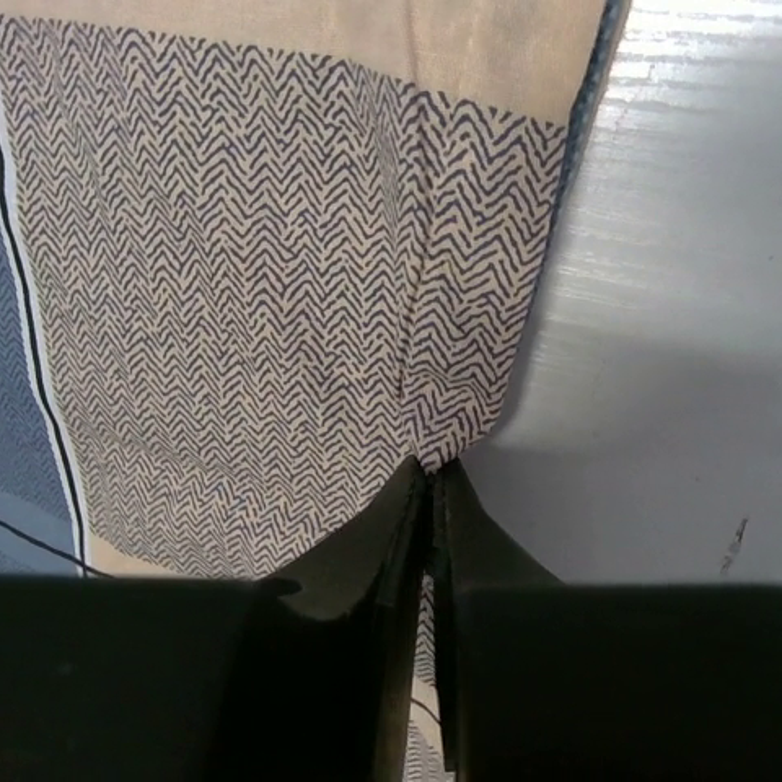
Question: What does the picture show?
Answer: A dark gripper is pinching a beige and blue patterned cloth that lies on a shiny grey surface.

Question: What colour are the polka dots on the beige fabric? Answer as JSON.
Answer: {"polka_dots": false, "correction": "The beige fabric has dark zigzag lines, not polka dots."}

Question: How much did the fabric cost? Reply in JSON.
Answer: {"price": null, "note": "The photo can't show what the fabric cost."}

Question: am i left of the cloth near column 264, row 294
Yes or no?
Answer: No.

